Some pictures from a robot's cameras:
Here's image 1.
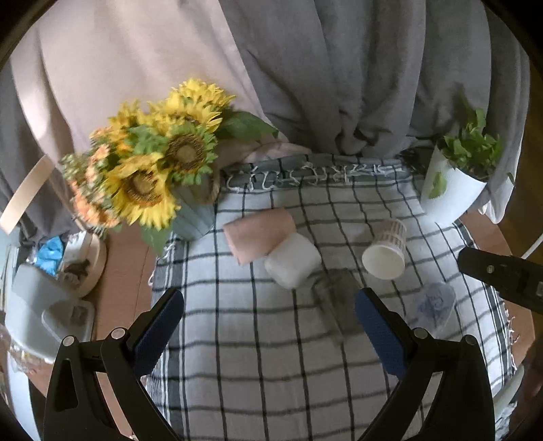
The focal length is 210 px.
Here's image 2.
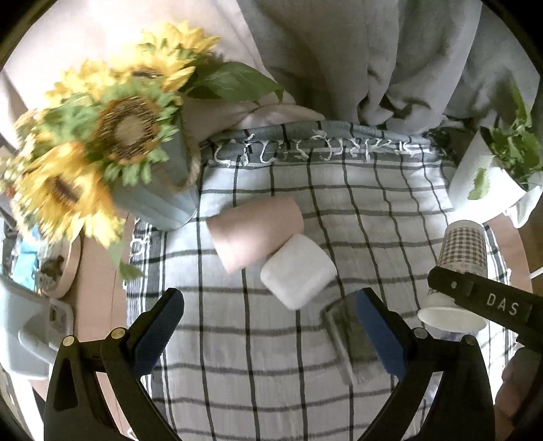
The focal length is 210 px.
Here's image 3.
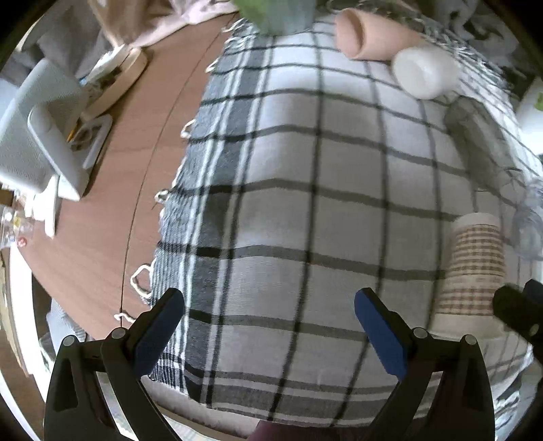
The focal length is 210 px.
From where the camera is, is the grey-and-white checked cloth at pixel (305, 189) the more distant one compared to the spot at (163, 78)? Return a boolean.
false
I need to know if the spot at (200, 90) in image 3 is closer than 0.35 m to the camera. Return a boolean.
true
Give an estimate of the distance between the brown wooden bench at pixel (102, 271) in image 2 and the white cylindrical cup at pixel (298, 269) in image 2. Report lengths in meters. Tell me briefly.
Close to 0.345 m.
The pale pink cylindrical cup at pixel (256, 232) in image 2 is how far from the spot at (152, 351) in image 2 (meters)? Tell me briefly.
Around 0.169 m.
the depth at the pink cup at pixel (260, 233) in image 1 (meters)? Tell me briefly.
Approximately 0.316 m.
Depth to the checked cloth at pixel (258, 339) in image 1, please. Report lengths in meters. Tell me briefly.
About 0.274 m from the camera.
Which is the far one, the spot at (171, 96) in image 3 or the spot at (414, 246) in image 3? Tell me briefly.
Looks like the spot at (171, 96) in image 3.
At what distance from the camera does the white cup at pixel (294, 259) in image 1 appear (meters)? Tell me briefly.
It's roughly 0.286 m from the lens.
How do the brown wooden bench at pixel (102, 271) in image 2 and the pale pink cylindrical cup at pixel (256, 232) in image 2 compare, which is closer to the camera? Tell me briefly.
It looks like the pale pink cylindrical cup is nearer.
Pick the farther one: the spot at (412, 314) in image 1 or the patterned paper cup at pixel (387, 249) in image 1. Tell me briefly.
The patterned paper cup at pixel (387, 249) in image 1 is further away.
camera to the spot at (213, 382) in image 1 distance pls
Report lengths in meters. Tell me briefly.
The spot at (213, 382) in image 1 sits about 0.235 m away.
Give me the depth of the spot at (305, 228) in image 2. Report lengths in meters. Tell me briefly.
Close to 0.289 m.
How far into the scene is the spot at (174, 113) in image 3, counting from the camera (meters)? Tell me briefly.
It's about 0.202 m away.
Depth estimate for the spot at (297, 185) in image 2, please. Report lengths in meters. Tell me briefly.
Somewhere near 0.321 m.
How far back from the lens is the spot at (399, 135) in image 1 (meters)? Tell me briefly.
Its depth is about 0.346 m.
